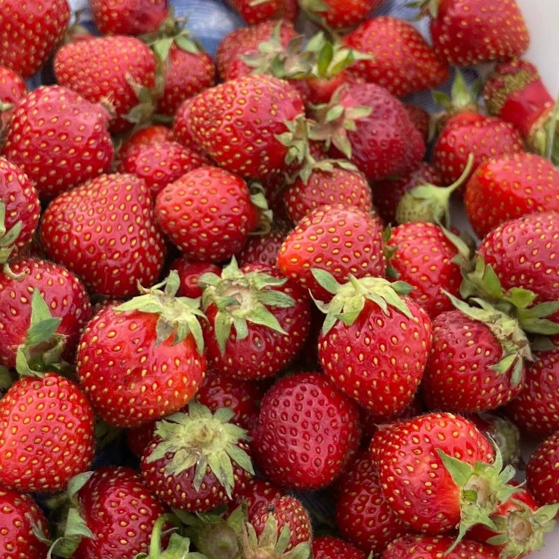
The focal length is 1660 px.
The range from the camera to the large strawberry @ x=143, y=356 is 14 inches.
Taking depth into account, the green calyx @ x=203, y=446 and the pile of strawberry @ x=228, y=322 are 1 inch apart.
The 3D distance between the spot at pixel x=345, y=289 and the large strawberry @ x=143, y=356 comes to 2 inches.
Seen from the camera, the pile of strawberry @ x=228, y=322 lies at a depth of 14 inches.
